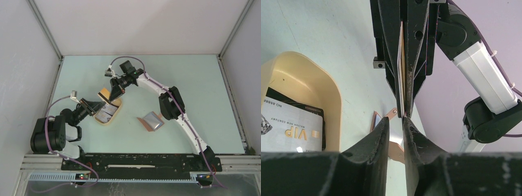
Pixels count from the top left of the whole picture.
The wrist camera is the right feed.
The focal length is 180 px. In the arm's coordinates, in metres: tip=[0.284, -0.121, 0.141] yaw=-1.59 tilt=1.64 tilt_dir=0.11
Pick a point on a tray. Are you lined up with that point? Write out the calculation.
Tray: pixel (330, 84)
Going straight down, the gripper lands at: (283, 158)
Error right in the picture ≈ -0.009 m, after correcting for the viewing angle (in raw pixels, the point is right of the landing spot)
Error up in the picture ≈ 0.098 m
Picture right, in the arm's axes = (cos(yaw), sin(yaw)) = (cos(-1.59), sin(-1.59)) = (-0.019, -1.000)
Picture up, in the arm's axes = (-sin(yaw), cos(yaw)) = (1.000, -0.019)
Move = error right × picture right + error up × picture up = -0.009 × (-0.019, -1.000) + 0.098 × (1.000, -0.019) = (0.098, 0.007) m
Target = tip + move = (0.284, -0.121) + (0.098, 0.007) = (0.382, -0.114) m
Distance to move = √(0.098² + 0.007²) = 0.098 m
Lined up (within 0.02 m)? 0.098 ≥ 0.02, so no
